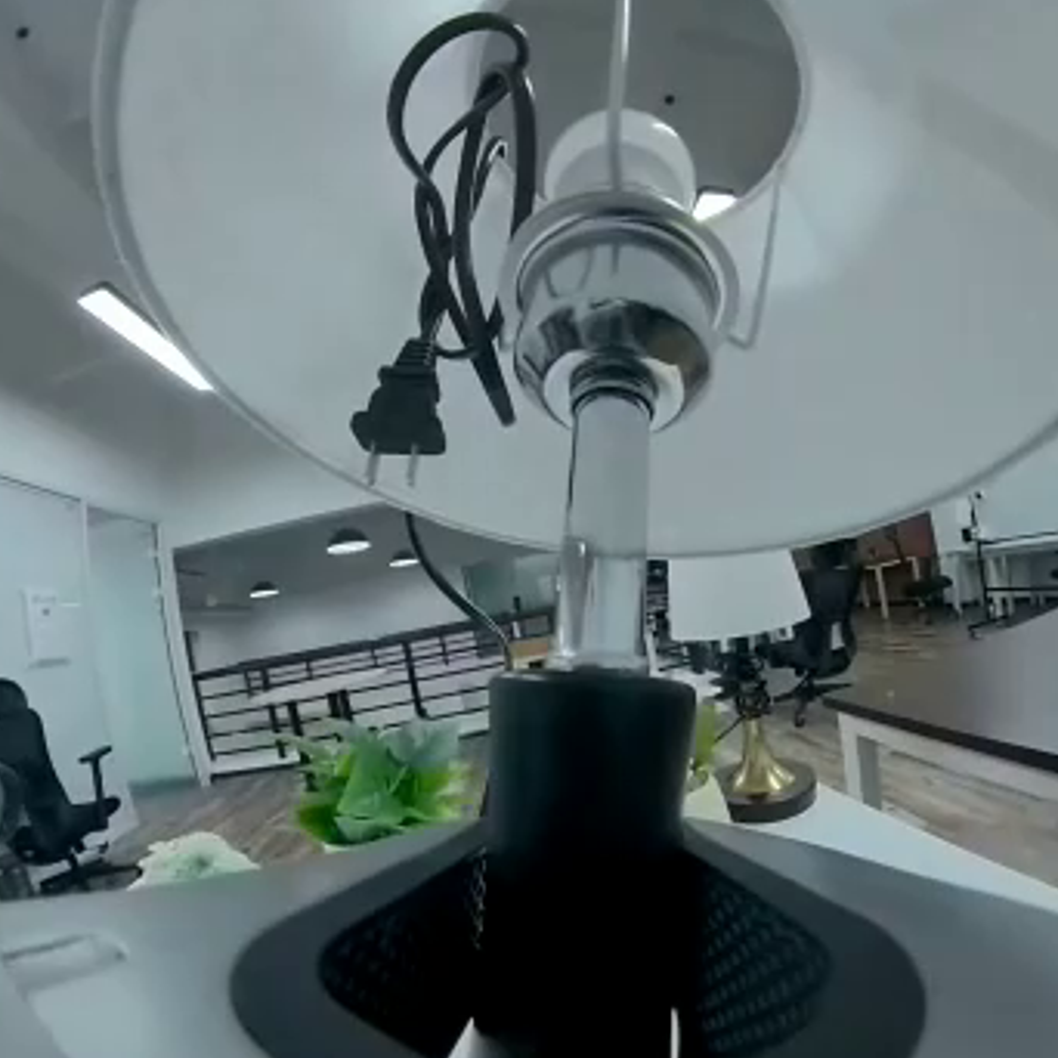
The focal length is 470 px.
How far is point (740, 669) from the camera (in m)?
0.486
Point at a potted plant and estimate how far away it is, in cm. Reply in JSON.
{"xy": [366, 784], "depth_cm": 35.5}
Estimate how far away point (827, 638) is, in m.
2.494
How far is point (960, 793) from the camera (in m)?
1.487
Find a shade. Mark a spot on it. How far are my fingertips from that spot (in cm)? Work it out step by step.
Where the fingertips would meet: pixel (566, 817), depth ~ 10.7 cm
Shade: pixel (716, 598), depth ~ 45.8 cm
Ahead = object depth - fingertip depth = 45.8 - 10.7 = 35.1 cm
Right of the fingertips ~ 12.7 cm
Down from the fingertips ~ -5.2 cm
Distance = sqrt(ahead**2 + right**2 + down**2) = sqrt(35.1**2 + 12.7**2 + (-5.2)**2) = 37.7 cm
